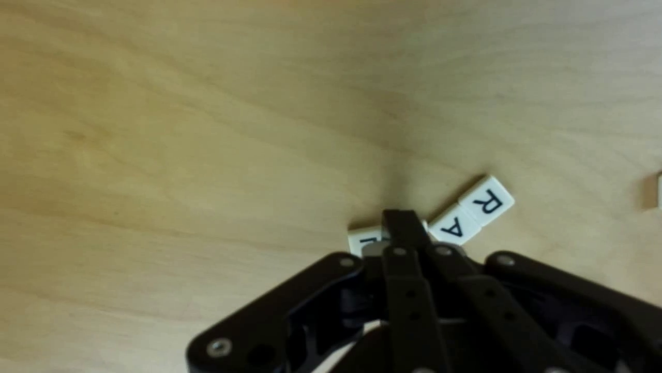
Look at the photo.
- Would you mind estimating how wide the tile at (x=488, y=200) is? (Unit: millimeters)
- About 19mm across.
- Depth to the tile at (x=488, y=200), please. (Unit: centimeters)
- Somewhere near 17.1cm.
